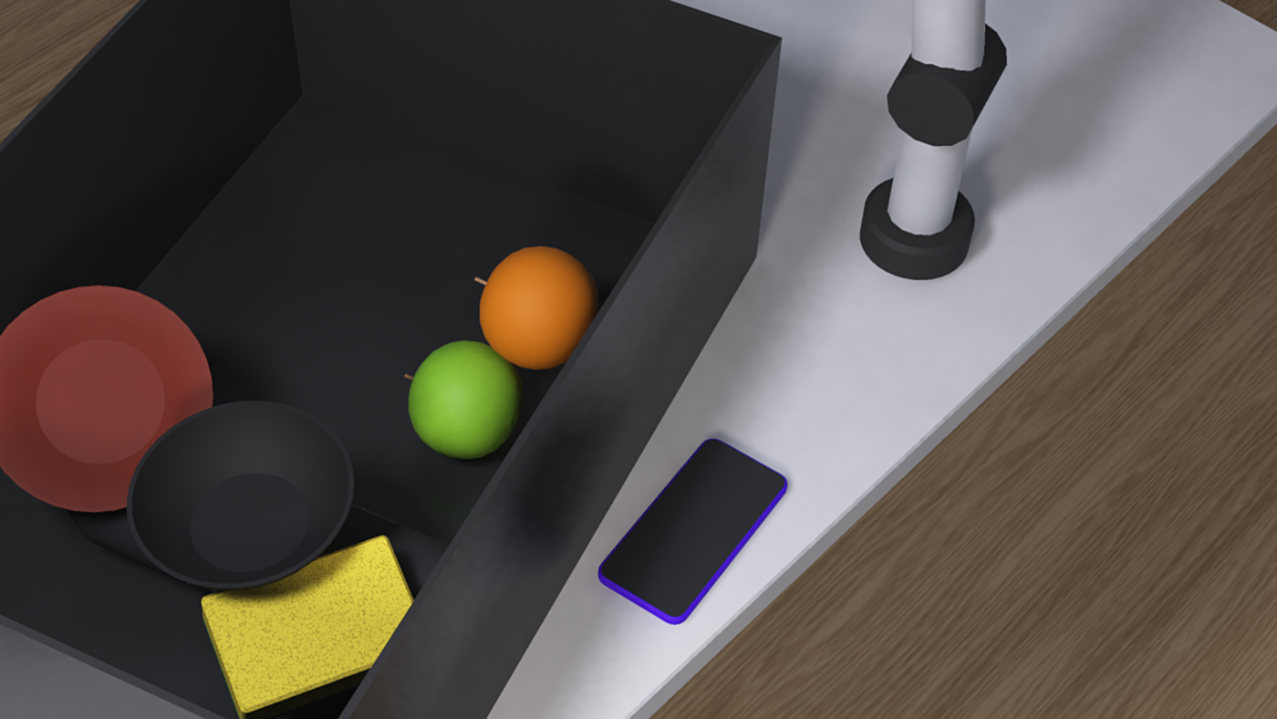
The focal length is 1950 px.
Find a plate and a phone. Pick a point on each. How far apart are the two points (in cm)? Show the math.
Plate: pixel (93, 392), depth ≈ 122.7 cm
Phone: pixel (692, 531), depth ≈ 130.6 cm
Difference across the image ≈ 39.1 cm
Depth difference = 130.6 − 122.7 = 7.9 cm
Straight-line distance = √(difference across the image² + depth difference²) = √(39.1² + 7.9²) = 39.9 cm
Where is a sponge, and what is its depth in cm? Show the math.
Position in the image: (307, 630)
Edges: (295, 573), (337, 695)
Apparent size = √((337 − 295)² + (695 − 573)²) = 129 px
Actual size ≈ 7.5 cm
Depth = focal length × actual size / apparent size = 1950 × 7.5 / 129 = 113.4 cm
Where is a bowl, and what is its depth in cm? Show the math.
Position in the image: (240, 494)
Edges: (128, 495), (352, 495)
Apparent size = 352 − 128 = 224 px
Actual size ≈ 13.1 cm
Depth = focal length × actual size / apparent size = 1950 × 13.1 / 224 = 114.0 cm
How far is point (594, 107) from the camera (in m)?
1.43
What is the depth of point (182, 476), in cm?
117.1
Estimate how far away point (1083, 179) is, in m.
1.54
